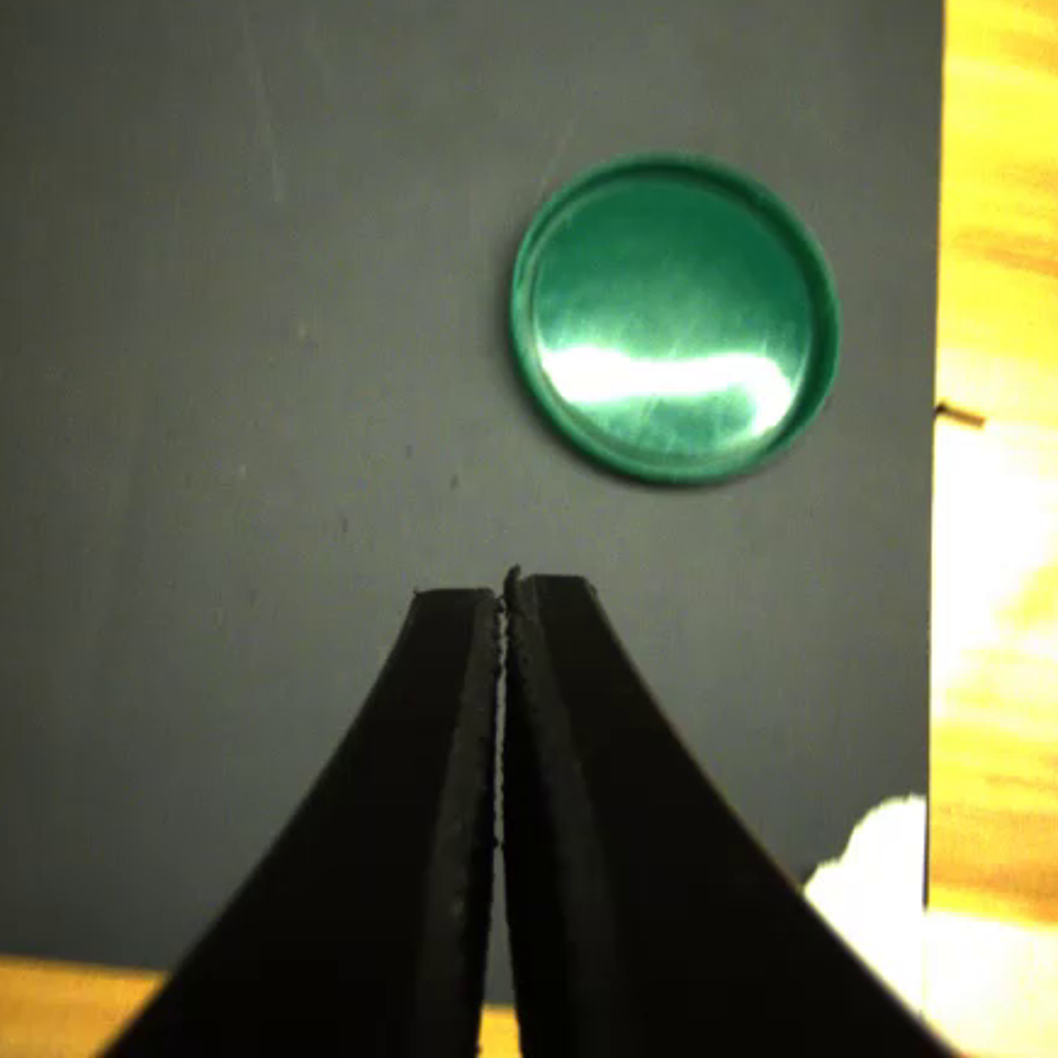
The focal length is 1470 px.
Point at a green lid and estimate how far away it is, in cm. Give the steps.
Location: (674, 314)
Opposite edges: (511, 319), (837, 319)
Size in the image = 837 − 511 = 326 px
True size ≈ 8.3 cm
Depth = focal length × true size ÷ size in the image = 1470 × 8.3 ÷ 326 = 37.4 cm
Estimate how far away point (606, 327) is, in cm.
37.6
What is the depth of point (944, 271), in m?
0.404
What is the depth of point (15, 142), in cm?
37.3
